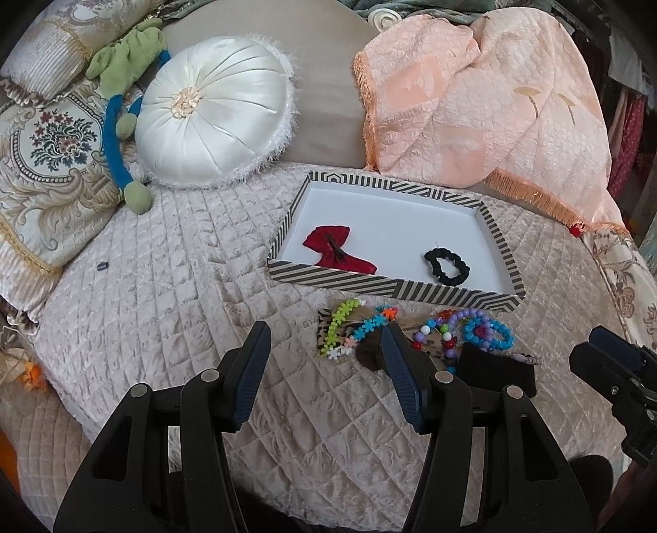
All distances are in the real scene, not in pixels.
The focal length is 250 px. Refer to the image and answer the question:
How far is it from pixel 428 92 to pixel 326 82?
0.223m

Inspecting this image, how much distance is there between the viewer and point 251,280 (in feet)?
0.996

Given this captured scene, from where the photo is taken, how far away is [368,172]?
0.541 meters

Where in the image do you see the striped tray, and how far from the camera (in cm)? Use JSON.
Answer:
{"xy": [394, 287], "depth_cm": 27.3}

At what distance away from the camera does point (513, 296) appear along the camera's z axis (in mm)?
250

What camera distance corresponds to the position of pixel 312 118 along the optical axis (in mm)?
512

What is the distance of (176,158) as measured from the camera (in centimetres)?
40.3

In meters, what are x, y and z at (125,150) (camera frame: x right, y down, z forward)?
(-0.468, -0.279, 0.407)

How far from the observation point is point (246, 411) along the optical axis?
73 mm

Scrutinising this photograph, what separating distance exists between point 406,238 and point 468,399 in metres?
0.322

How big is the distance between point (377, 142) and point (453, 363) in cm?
45.5

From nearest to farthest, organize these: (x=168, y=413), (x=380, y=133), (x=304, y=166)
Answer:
(x=168, y=413) → (x=380, y=133) → (x=304, y=166)

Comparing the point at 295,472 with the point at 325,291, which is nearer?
the point at 295,472

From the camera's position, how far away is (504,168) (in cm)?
43.2

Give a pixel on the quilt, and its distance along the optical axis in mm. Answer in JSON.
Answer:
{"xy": [173, 287], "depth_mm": 286}

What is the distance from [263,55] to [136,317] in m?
0.520

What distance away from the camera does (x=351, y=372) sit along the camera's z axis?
0.224 m

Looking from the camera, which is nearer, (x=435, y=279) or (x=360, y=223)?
(x=435, y=279)

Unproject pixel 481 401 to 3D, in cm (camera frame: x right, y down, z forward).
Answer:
(5.3, 4.5, 6.5)
